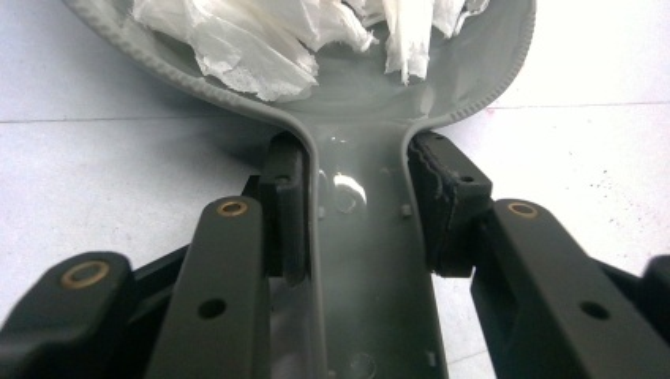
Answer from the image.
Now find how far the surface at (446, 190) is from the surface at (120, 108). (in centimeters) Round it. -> 10 centimeters
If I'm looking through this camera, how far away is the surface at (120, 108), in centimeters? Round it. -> 10 centimeters
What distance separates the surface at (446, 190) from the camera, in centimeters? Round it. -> 8 centimeters
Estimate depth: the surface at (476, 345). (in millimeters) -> 118 millimeters
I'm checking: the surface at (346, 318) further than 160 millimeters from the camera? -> no
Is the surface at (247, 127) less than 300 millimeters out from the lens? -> yes
